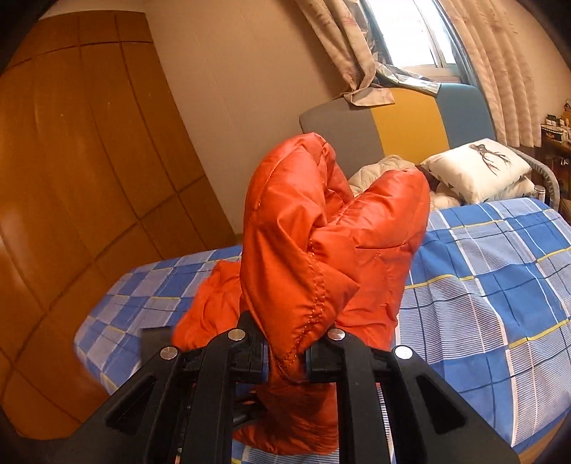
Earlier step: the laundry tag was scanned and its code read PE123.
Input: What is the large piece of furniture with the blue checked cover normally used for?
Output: It is normally used for sleeping or resting on.
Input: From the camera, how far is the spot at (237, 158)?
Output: It's about 153.7 cm away.
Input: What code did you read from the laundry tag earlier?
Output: PE123
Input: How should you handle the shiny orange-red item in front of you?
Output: Grip the fabric gently and move it slowly so that it doesn't snag or tear.
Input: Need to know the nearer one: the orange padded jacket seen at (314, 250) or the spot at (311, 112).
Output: That would be the orange padded jacket seen at (314, 250).
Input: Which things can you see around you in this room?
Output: I can see an orange-red padded garment, a bed, pillows, curtains, a window and brown wooden panels.
